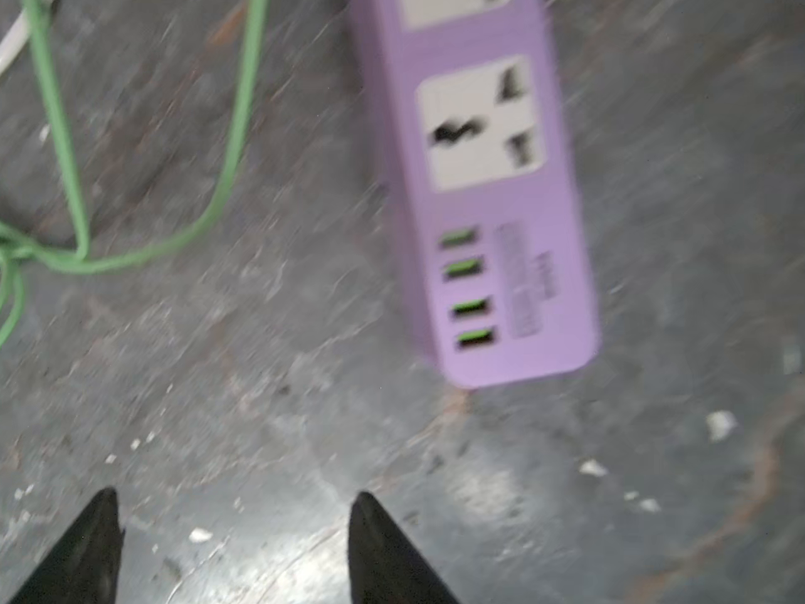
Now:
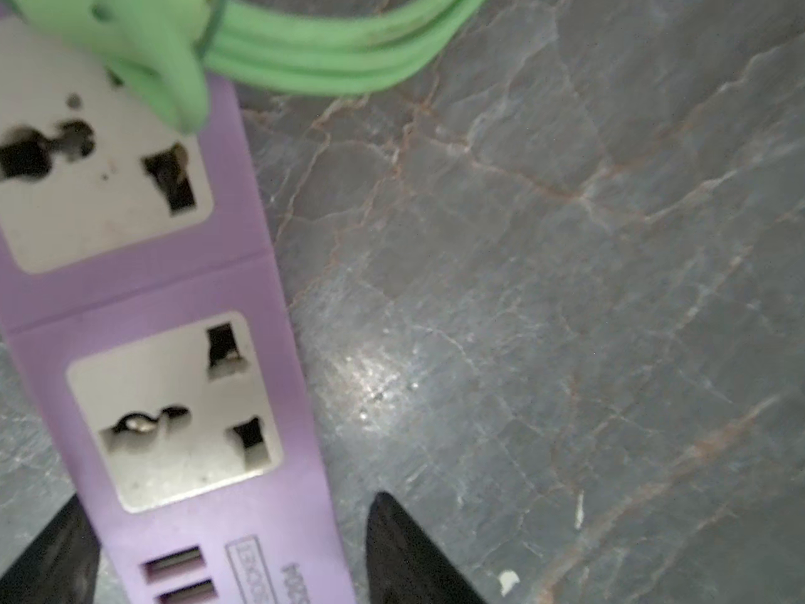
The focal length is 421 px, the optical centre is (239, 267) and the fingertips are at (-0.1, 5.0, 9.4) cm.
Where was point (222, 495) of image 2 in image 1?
[499, 186]
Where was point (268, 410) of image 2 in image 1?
[537, 125]
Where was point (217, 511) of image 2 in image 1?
[494, 198]
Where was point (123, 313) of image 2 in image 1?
[454, 56]
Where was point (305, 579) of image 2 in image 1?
[554, 267]
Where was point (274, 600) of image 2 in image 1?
[529, 285]
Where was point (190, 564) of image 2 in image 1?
[469, 242]
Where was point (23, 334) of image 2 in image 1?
[397, 65]
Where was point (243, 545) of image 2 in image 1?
[510, 230]
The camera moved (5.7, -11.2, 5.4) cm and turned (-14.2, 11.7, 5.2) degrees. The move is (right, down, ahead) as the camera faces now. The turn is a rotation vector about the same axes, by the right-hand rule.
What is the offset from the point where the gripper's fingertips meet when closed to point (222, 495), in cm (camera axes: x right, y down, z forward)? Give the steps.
In image 1: (499, 186)
Lens distortion: small
With the camera's turn undone = (499, 186) rotated by (14.2, -11.7, -5.2) degrees = (396, 64)
Disparity in y = 64 − 495 = -431 px
Pixels from centre = 64 − 267 = -203 px
Depth = (focal length × move down − pixels from centre × move ahead) / disparity = (421 × (-11.2) − (-203) × 5.4) / (-431) = (-4715.2 − (-1096.2)) / (-431) = -3619 / (-431) = 8.4 cm
Right of the camera ≈ -0.3 cm
Down from the camera ≈ 4.2 cm
Offset = (right, down, depth) − fingertips = (-0.3, 4.2, 8.4) − (-0.1, 5.0, 9.4) = (-0.2, -0.8, -1.0) cm
Would closing now pinch that exact spot? maybe
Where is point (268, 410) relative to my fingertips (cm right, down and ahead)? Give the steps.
In image 1: (537, 125)
Lens distortion: small
With the camera's turn undone = (537, 125) rotated by (14.2, -11.7, -5.2) degrees = (432, -3)
Disparity in y = -3 − 410 = -413 px
Pixels from centre = -3 − 267 = -270 px
Depth = (focal length × move down − pixels from centre × move ahead) / disparity = (421 × (-11.2) − (-270) × 5.4) / (-413) = (-4715.2 − (-1458)) / (-413) = -3257.2 / (-413) = 7.9 cm
Right of the camera ≈ 0.6 cm
Down from the camera ≈ 2.5 cm
Offset = (right, down, depth) − fingertips = (0.6, 2.5, 7.9) − (-0.1, 5.0, 9.4) = (0.7, -2.5, -1.5) cm
Would closing now pinch that exact spot? no
